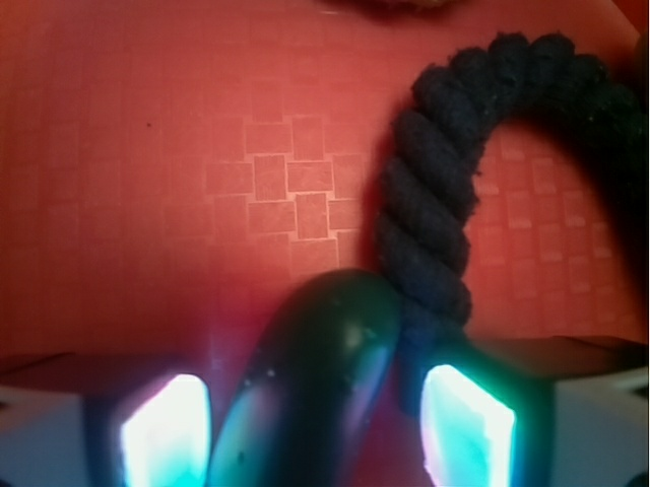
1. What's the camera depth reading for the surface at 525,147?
I'd estimate 95 millimeters.
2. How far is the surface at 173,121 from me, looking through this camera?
It's 81 millimeters away.
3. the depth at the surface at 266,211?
Somewhere near 84 millimeters.
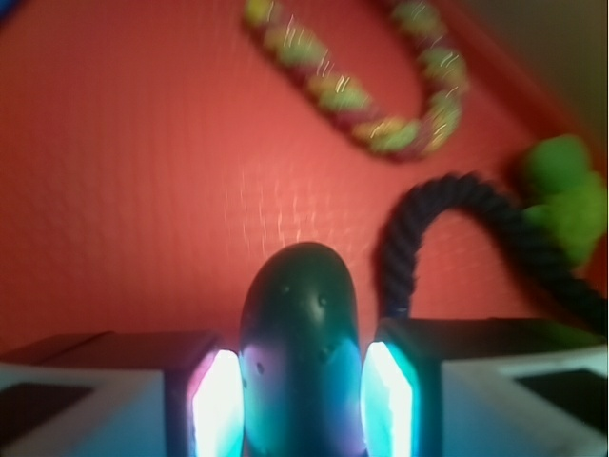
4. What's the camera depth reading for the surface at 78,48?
I'd estimate 148 millimeters.
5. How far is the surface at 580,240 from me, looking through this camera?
It's 150 millimeters away.
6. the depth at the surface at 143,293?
Somewhere near 140 millimeters.
